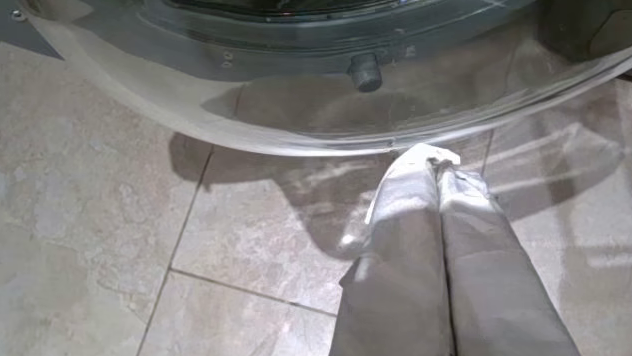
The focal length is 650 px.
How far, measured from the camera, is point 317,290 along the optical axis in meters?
0.753

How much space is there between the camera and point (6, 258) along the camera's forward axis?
0.812 meters

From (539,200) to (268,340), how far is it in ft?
1.162

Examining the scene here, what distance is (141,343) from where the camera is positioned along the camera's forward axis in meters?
0.758

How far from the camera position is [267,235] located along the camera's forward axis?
78.1cm

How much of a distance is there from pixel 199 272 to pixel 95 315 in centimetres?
12.8

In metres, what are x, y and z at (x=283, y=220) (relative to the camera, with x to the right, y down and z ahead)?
(-0.036, 0.051, 0.785)

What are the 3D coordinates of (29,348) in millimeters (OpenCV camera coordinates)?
(-326, 197, 773)

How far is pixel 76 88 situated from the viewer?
0.880m

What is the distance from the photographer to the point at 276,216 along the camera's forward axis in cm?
78.8

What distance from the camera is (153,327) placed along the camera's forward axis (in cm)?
76.2

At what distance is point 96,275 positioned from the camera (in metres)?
0.791

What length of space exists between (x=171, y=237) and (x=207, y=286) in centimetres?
7.6

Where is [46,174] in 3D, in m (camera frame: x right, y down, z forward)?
(-0.330, -0.003, 0.843)

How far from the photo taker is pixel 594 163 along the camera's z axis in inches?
29.82
